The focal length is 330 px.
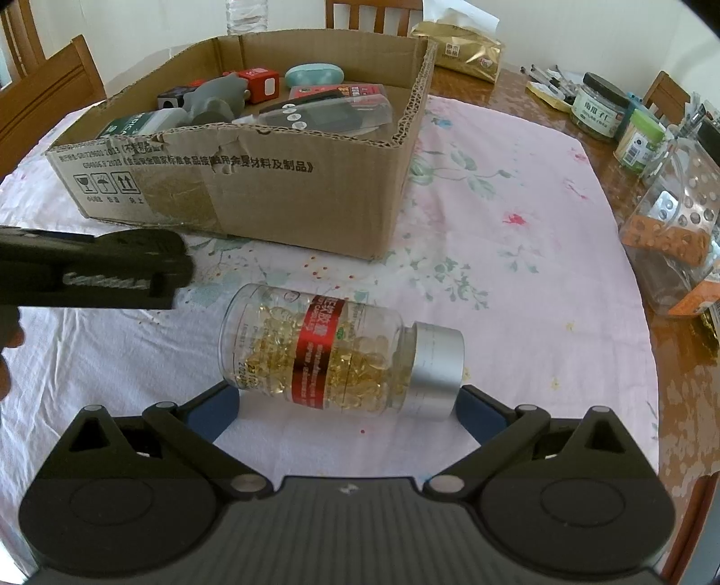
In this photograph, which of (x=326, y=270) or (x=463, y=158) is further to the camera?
(x=463, y=158)

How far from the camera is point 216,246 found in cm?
18.9

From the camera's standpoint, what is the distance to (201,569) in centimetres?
3.2

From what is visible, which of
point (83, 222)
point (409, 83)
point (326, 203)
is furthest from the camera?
point (409, 83)

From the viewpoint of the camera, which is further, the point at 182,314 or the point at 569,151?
the point at 569,151

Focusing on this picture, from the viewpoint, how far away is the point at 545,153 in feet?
0.848

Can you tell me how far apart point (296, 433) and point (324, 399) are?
39 mm

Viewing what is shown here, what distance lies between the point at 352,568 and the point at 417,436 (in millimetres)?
108

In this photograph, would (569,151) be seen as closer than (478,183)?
No

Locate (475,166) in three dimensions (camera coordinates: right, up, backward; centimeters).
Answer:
(10.2, 11.3, -23.6)

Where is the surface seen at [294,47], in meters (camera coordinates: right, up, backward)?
(-0.056, 0.275, -0.271)

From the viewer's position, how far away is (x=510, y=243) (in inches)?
7.70

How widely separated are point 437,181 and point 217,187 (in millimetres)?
151

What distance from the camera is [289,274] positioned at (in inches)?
7.10

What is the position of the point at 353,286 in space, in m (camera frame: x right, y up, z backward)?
(0.003, 0.012, -0.176)

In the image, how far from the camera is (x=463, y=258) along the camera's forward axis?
188mm

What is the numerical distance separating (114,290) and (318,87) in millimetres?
258

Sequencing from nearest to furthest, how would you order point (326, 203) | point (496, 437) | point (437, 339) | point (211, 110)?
1. point (496, 437)
2. point (437, 339)
3. point (326, 203)
4. point (211, 110)

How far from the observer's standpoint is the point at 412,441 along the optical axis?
5.40 inches

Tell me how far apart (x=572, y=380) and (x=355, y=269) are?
0.448ft

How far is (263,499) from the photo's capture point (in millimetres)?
52

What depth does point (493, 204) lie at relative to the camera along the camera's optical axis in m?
0.214

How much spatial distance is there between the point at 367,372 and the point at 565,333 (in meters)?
0.132
